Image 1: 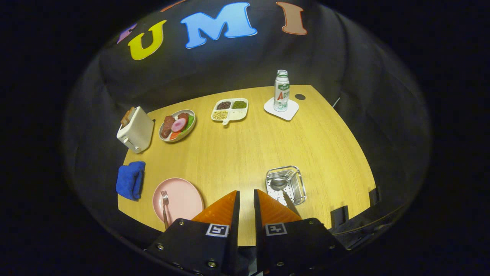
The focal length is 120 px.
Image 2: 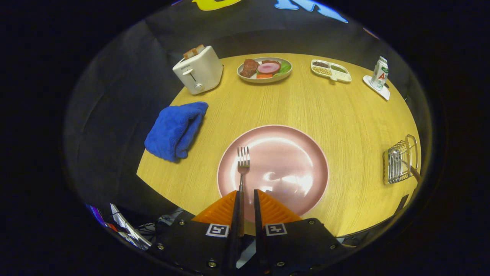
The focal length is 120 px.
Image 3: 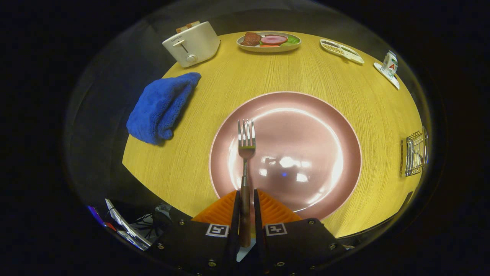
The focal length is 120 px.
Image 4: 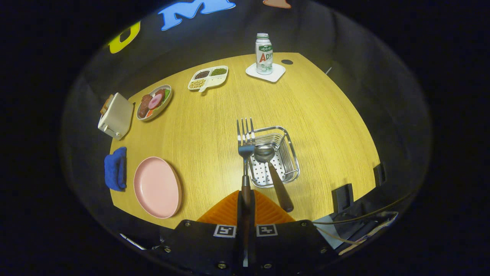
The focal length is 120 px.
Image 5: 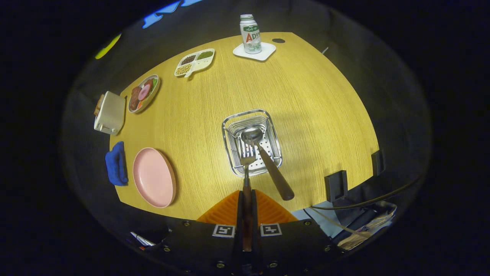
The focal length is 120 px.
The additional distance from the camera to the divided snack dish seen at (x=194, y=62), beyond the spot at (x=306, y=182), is 10 cm.
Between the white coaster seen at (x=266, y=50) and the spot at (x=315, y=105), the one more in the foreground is the spot at (x=315, y=105).
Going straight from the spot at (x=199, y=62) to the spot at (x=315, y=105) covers 44 cm.
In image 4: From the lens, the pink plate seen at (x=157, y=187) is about 26 cm away.
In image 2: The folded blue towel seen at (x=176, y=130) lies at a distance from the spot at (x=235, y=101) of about 19 cm.
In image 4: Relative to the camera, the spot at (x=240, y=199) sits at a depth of 12 cm.
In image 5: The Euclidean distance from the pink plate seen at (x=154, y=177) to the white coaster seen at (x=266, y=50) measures 61 cm.
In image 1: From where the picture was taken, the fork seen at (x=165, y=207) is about 28 cm away.
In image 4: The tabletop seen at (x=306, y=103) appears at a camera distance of 33 cm.
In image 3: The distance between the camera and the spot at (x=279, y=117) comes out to 18 cm.
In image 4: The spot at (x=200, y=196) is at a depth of 25 cm.
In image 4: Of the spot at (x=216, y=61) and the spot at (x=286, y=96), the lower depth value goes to the spot at (x=286, y=96).
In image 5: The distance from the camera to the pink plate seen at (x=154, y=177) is 28 cm.
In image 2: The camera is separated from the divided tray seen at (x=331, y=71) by 31 cm.
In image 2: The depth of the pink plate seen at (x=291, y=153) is 23 cm.
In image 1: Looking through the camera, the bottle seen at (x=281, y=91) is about 41 cm away.
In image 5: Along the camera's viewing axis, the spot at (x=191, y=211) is 26 cm out.
